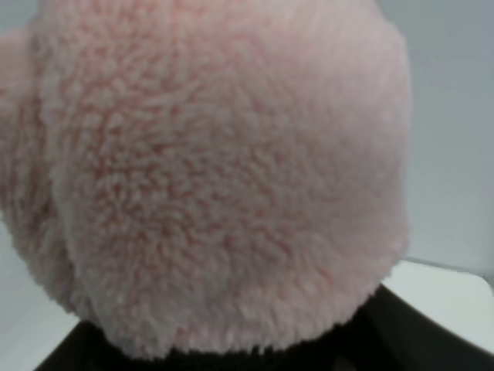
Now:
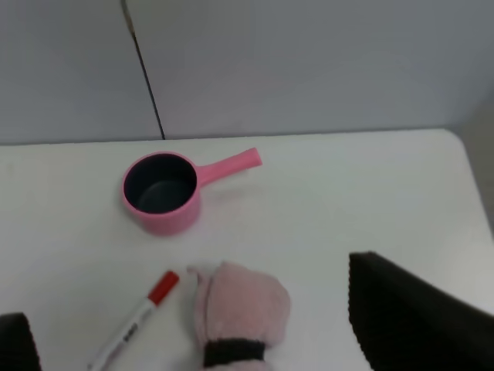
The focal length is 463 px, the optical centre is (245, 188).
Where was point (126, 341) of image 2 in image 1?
out of view
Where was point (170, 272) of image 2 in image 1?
out of view
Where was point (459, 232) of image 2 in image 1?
out of view
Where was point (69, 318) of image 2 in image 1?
out of view
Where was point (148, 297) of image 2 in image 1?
out of view
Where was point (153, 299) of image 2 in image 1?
out of view
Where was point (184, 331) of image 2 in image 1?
out of view
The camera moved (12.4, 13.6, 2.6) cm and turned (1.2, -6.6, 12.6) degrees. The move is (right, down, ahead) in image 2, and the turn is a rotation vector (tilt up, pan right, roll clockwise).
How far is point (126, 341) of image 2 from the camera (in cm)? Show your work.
Same point in image 1: out of view, so can't triangulate
Depth ≈ 46.4 cm
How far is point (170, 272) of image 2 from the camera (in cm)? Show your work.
Same point in image 1: out of view, so can't triangulate
Depth ≈ 50.4 cm
